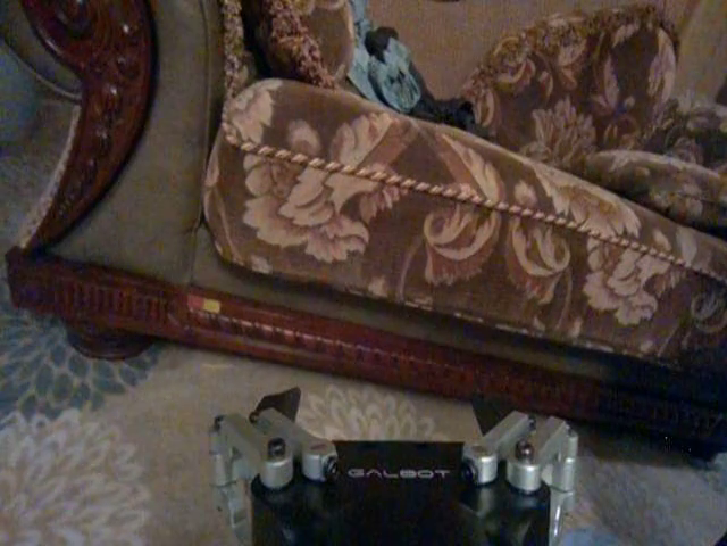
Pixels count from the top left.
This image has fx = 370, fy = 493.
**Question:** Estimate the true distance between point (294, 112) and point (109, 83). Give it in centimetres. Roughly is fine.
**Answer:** 26 centimetres

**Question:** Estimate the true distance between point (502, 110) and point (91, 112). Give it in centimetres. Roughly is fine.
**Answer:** 108 centimetres

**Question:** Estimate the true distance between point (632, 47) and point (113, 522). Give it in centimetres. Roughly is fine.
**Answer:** 170 centimetres

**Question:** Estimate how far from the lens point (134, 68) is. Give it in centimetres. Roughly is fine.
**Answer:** 52 centimetres

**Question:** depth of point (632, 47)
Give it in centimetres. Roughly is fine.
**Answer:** 126 centimetres

